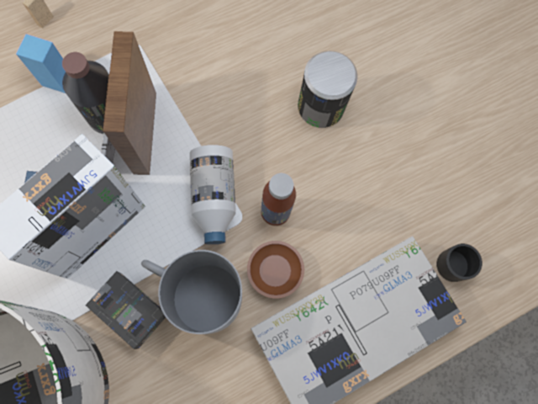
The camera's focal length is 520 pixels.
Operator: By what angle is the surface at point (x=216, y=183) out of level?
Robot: 13°
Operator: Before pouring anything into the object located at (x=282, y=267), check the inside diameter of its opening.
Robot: 7.3cm
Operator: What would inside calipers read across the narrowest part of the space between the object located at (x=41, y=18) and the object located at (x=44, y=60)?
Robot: 7.3cm
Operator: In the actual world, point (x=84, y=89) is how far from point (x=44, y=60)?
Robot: 9.9cm
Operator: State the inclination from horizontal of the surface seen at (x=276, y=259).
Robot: 2°
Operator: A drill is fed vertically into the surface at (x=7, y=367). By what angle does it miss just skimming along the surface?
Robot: 90°
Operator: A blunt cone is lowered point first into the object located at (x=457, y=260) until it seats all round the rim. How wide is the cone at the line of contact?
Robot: 4.4cm
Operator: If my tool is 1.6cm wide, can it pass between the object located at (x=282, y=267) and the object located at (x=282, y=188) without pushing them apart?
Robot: Yes
